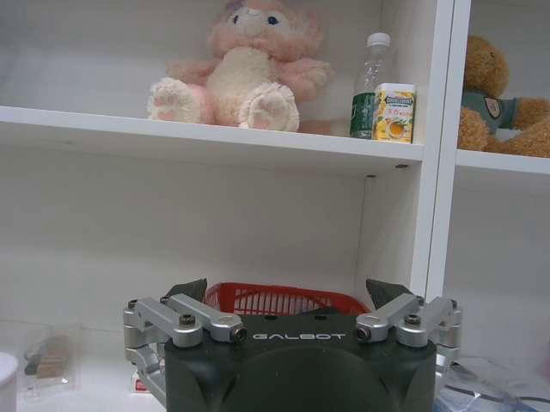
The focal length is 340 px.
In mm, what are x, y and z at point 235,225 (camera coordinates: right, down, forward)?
(-65, 31, 617)

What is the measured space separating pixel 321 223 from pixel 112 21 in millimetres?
538

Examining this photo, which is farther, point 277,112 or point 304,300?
point 304,300

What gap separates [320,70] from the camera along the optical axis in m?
0.479

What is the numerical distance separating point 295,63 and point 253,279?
37.3 cm

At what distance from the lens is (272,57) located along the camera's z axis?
51.1 centimetres

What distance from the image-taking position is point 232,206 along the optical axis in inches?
24.26

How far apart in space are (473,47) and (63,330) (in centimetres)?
82.2

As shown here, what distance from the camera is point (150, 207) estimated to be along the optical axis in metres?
0.618

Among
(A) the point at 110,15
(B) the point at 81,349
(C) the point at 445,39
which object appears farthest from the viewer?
(A) the point at 110,15

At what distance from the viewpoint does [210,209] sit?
2.023ft

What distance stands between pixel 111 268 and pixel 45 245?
0.130m

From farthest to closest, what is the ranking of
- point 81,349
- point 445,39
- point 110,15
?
point 110,15, point 81,349, point 445,39

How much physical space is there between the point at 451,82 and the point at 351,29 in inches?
12.02

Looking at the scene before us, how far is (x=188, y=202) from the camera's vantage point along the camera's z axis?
0.617 meters

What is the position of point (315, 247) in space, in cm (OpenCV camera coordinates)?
(8.2, 7.2, 61.6)

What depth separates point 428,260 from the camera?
0.380m

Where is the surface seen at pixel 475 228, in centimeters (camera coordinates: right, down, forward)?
(37.7, 3.8, 61.5)

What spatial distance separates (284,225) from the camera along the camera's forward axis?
0.616 meters

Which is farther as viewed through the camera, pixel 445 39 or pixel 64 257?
pixel 64 257

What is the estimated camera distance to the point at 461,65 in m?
0.378

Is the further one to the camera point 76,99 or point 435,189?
point 76,99

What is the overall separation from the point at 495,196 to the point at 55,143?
764 millimetres
